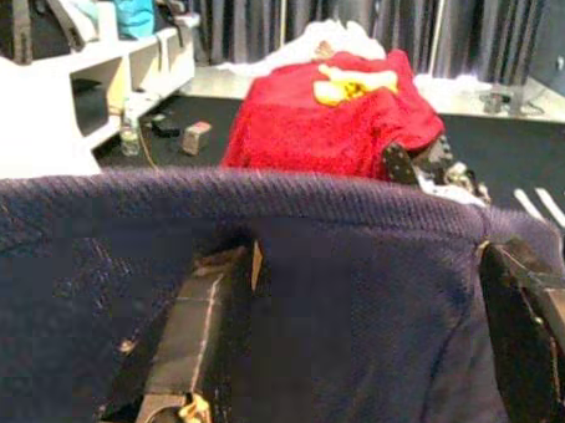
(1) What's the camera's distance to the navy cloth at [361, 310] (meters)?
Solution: 0.114 m
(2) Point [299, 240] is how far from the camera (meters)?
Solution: 0.104 m
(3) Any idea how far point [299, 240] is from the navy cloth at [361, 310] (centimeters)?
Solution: 2.4 cm
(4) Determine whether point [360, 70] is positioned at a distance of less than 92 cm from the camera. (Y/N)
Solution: N
